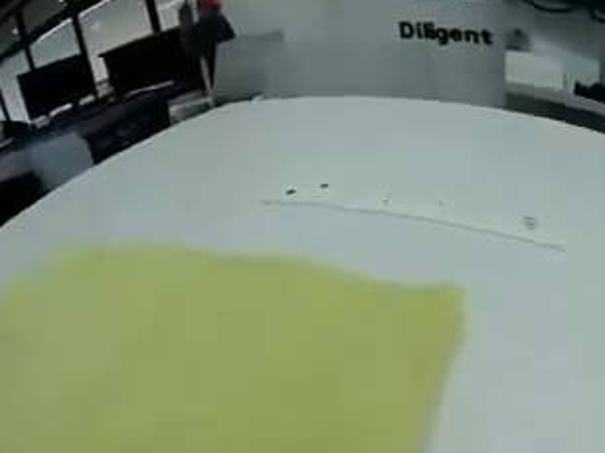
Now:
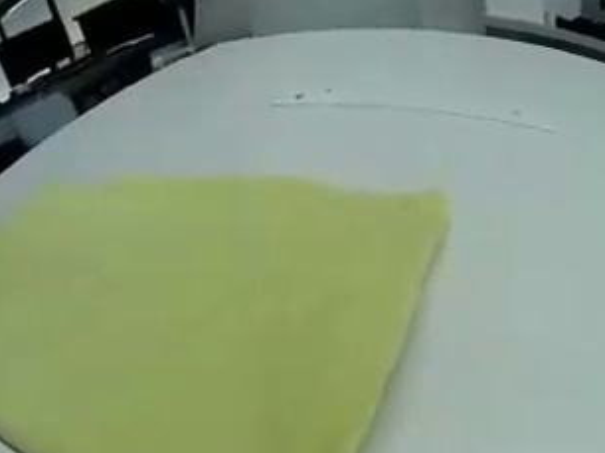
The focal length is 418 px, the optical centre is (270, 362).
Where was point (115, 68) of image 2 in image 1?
[134, 111]
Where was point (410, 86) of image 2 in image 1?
[423, 177]
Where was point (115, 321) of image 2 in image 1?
out of view
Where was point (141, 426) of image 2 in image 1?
out of view
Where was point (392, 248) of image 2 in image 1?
[374, 434]
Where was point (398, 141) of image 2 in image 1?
[403, 261]
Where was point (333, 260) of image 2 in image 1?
[304, 445]
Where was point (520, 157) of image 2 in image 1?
[538, 286]
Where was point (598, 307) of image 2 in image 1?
out of view
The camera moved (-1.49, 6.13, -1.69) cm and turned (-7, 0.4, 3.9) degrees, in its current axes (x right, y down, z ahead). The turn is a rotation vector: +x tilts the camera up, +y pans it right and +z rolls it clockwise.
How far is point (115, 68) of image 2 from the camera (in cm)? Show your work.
In image 1: (134, 111)
Lens distortion: too large to triangulate
Depth ≈ 171.1 cm
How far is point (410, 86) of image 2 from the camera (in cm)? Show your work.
In image 1: (423, 177)
Lens distortion: too large to triangulate
Depth ≈ 36.9 cm
